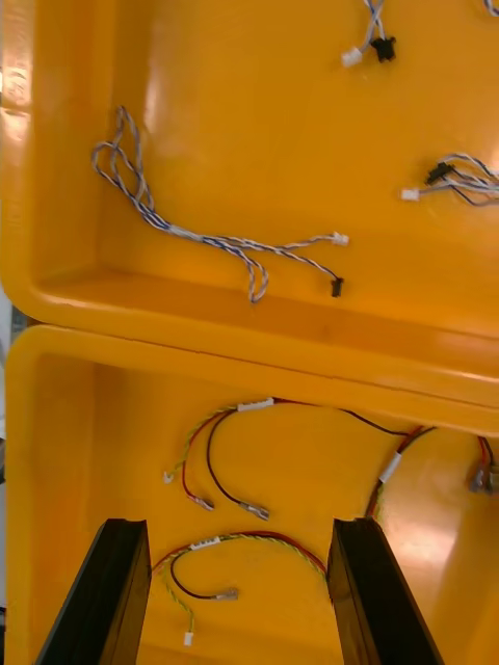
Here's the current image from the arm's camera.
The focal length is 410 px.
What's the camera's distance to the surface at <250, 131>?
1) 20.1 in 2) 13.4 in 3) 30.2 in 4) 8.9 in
4) 8.9 in
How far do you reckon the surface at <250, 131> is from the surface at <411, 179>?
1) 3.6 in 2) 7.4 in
1) 3.6 in
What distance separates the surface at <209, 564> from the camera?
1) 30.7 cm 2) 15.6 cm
1) 30.7 cm
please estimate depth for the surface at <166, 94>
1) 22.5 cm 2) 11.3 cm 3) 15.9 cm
1) 22.5 cm
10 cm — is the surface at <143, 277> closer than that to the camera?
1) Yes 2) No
2) No
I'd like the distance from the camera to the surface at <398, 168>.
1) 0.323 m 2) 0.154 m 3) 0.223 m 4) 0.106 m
3) 0.223 m
